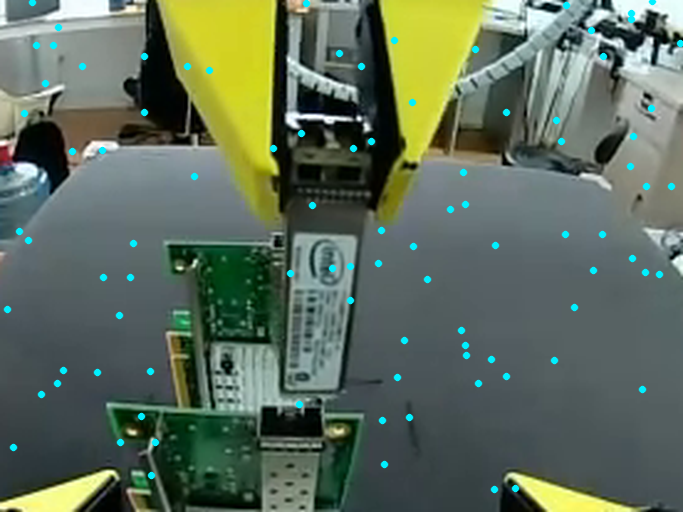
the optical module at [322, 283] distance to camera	0.118 metres
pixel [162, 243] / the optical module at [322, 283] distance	0.363 metres
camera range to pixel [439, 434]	0.304 metres
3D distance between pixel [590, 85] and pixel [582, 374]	2.187 metres
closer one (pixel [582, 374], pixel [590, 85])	Pixel [582, 374]
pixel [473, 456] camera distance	0.291 metres
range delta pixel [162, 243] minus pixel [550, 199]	-0.154 metres
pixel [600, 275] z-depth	0.472 metres
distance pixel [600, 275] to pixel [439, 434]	0.273 metres
